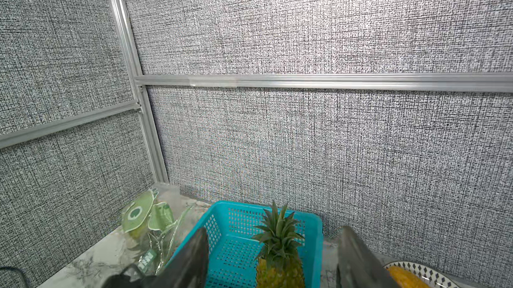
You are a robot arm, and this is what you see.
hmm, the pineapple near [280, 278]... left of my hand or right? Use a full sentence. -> The side of the gripper that the pineapple near [280, 278] is on is the right.
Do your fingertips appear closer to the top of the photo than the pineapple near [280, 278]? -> Yes.
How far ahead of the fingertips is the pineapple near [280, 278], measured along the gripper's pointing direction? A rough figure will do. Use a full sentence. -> The remaining forward travel before the fingers are even with the pineapple near [280, 278] is 18 centimetres.
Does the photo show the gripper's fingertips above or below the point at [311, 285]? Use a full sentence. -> In the photo, the gripper's fingertips are above the point at [311, 285].
